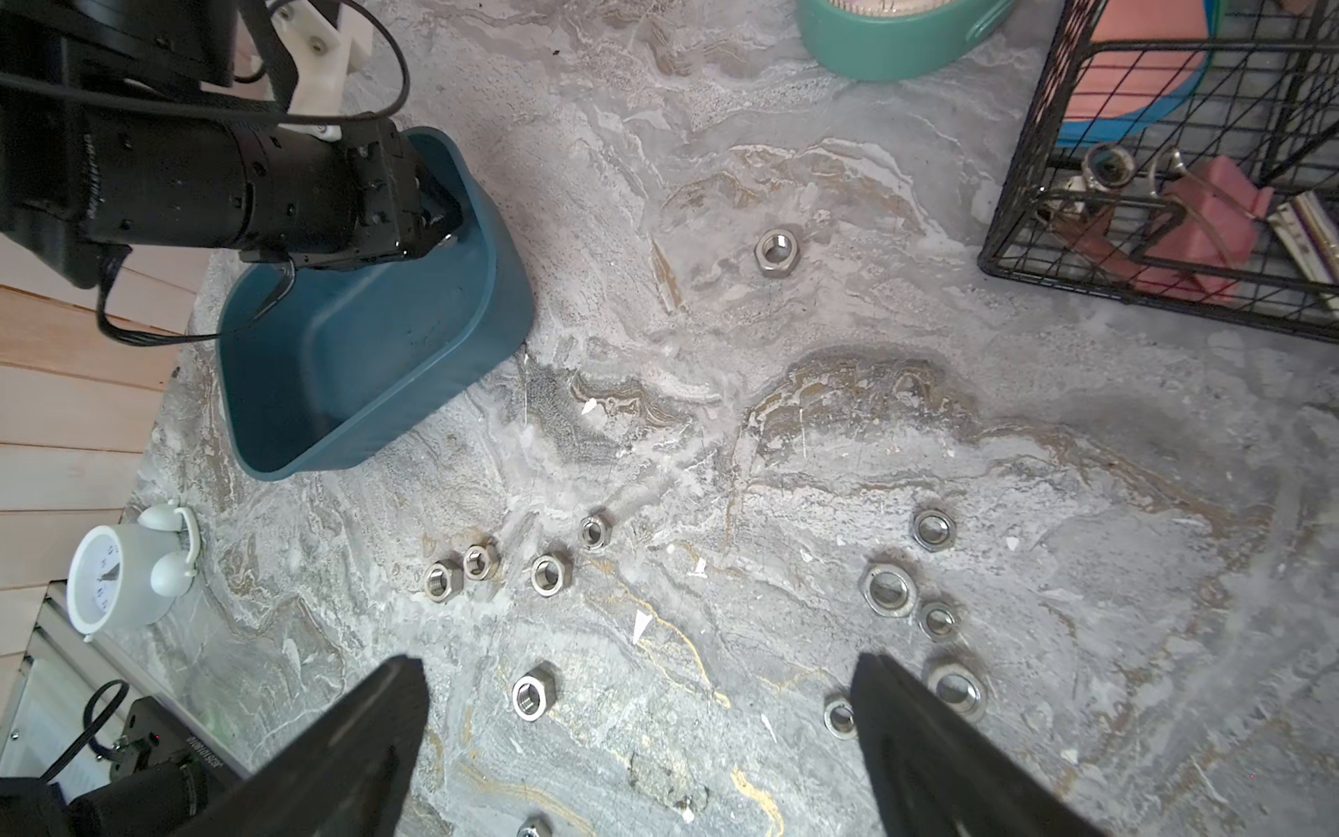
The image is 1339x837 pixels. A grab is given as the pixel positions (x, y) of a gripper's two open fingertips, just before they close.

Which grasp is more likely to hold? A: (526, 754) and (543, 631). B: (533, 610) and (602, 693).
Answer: A

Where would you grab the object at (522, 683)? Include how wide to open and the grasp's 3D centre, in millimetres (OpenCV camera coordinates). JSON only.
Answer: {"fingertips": [[522, 654], [554, 731]], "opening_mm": 46, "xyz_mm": [-67, 166, 297]}

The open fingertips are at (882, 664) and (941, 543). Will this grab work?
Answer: No

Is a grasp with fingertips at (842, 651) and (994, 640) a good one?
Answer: No

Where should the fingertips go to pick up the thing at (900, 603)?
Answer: [[893, 637], [915, 555]]

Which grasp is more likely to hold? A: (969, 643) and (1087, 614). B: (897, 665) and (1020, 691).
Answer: B

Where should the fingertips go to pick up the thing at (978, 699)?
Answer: [[922, 715], [988, 633]]

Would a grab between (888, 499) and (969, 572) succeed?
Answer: Yes

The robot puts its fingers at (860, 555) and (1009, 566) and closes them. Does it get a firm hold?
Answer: No

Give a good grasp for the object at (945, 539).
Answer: [[859, 524], [1008, 534]]

